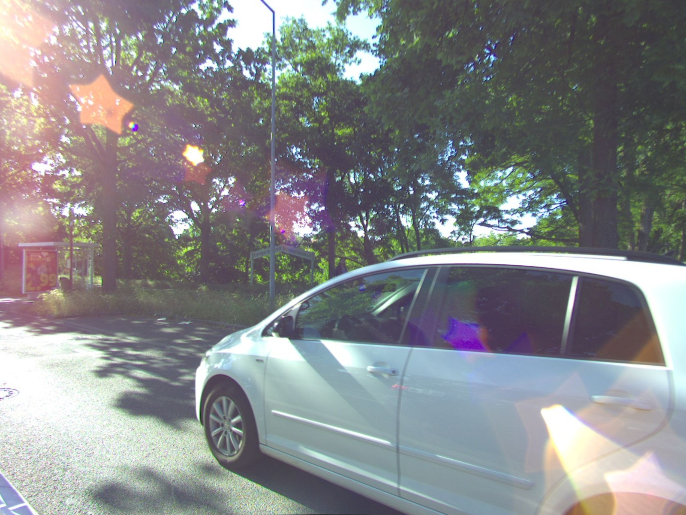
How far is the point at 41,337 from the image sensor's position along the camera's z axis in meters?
9.24

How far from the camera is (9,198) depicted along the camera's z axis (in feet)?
69.5

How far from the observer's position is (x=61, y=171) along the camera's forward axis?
24.1 metres

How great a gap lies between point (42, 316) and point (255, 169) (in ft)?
43.9

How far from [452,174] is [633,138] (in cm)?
675

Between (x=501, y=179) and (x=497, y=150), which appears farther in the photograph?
(x=501, y=179)

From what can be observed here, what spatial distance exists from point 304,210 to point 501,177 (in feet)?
49.3

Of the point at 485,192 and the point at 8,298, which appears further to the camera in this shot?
the point at 485,192

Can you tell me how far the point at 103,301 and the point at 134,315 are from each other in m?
1.28

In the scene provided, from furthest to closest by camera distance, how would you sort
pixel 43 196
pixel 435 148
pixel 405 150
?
pixel 43 196 > pixel 405 150 > pixel 435 148

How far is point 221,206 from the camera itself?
2503 centimetres

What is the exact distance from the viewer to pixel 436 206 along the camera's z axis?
2594cm

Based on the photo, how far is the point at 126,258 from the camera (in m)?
31.3

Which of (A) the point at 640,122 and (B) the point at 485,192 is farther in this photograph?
(B) the point at 485,192

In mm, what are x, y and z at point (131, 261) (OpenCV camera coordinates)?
(-15947, 242, 31618)

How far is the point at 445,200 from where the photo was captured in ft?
88.8

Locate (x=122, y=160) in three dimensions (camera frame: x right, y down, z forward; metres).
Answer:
(-9.05, -3.89, 17.15)

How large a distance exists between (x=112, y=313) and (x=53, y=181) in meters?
16.8

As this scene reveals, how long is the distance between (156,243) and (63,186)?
8349 millimetres

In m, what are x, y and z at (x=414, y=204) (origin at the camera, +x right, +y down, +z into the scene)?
(2.63, -1.91, 15.84)

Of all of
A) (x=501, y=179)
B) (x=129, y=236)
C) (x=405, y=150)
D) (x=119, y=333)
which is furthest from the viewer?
(x=129, y=236)

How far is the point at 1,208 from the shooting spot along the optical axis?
23908 millimetres

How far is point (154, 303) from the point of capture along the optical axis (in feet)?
42.1
